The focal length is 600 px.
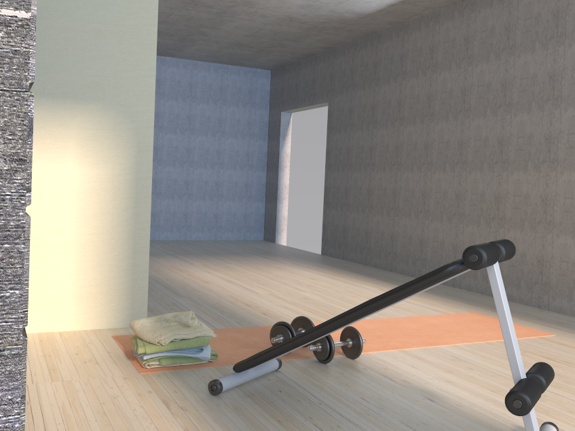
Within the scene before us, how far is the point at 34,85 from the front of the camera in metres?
3.36

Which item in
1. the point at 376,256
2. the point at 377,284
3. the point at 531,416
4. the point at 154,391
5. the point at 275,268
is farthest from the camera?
the point at 376,256

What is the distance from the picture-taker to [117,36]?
3.55 meters

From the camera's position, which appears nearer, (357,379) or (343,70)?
(357,379)

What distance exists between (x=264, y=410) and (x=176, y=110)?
7217 mm

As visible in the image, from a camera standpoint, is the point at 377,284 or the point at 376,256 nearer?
the point at 377,284

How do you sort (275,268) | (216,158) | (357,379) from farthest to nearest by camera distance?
(216,158) > (275,268) > (357,379)

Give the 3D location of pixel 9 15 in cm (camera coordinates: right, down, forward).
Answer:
(-28, -20, 59)

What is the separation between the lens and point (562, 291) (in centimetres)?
483

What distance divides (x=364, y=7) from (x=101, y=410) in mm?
5001

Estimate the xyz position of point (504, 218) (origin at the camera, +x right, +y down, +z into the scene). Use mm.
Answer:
(1903, 29, 5356)

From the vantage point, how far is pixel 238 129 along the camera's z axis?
31.3 ft

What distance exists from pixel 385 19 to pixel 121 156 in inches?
158

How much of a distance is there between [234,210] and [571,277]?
576cm

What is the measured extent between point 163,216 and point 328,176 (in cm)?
270

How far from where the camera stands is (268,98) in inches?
384

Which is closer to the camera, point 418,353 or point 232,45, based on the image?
point 418,353

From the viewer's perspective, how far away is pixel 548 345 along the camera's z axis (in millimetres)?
3808

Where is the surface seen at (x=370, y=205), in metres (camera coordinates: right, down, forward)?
(0.98, -0.12, 7.18)

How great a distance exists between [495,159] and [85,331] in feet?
12.5

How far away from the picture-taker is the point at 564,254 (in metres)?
4.81

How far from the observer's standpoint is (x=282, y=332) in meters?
3.24

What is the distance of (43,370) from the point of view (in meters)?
2.79
